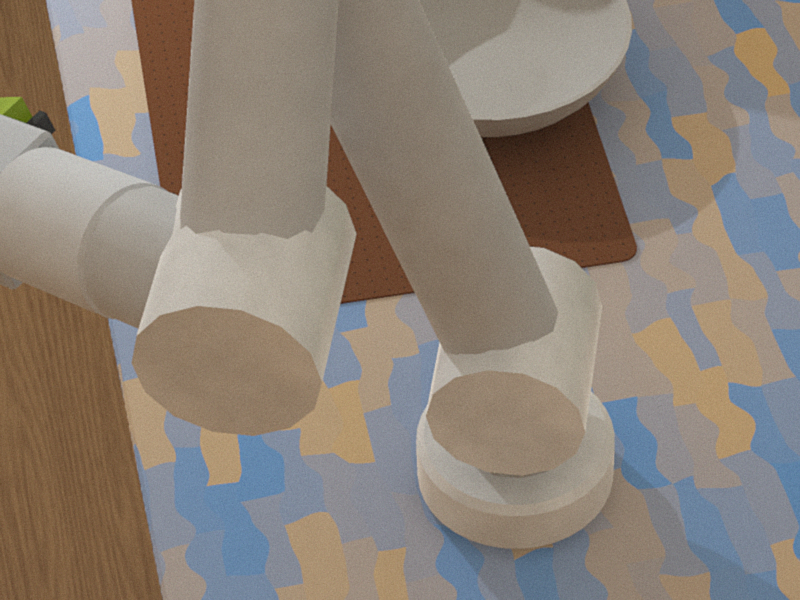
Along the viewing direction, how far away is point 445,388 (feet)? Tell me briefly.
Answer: Maybe 4.0 feet.
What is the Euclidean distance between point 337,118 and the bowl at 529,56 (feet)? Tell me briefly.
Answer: 1.5 feet
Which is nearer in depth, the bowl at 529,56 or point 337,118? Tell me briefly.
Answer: Point 337,118, I think.
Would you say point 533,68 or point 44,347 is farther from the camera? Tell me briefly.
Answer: The more distant is point 44,347.
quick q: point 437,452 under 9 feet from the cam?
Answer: Yes
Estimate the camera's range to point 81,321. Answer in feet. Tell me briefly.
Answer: Close to 8.5 feet.
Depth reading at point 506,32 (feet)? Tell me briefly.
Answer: Looks like 5.1 feet.
